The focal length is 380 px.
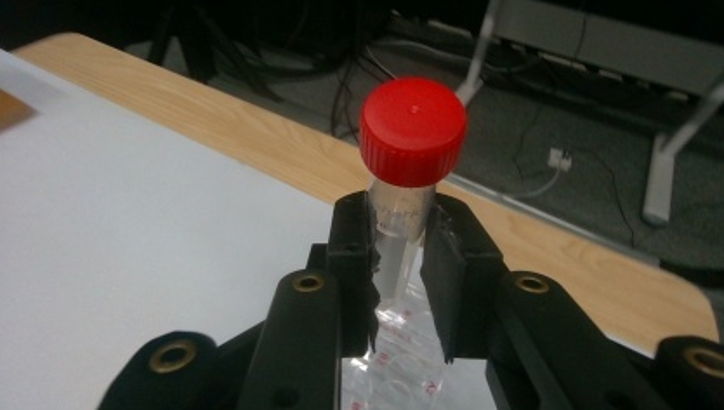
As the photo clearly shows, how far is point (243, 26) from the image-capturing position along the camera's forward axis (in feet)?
4.691

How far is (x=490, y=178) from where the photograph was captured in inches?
49.12

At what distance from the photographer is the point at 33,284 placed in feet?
0.840

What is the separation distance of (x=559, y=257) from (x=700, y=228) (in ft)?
3.961

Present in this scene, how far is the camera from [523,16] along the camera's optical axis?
4.398 feet

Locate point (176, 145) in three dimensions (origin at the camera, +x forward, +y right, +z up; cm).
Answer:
(35.7, -17.6, 5.7)

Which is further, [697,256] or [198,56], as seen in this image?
[198,56]

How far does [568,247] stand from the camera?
32.9cm

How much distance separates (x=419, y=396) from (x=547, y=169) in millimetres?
1303

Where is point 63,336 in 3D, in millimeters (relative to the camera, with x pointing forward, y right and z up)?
(234, -187, -82)

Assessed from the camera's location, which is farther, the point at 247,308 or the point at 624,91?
the point at 624,91

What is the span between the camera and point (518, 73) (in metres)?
1.707

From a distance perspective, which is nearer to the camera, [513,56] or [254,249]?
[254,249]

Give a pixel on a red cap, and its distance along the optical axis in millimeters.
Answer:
[414, 129], 60 millimeters

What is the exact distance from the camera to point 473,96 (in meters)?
1.565

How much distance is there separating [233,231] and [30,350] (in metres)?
0.139

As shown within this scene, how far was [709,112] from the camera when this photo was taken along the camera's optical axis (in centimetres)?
117.2

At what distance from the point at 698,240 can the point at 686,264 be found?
12.8 cm
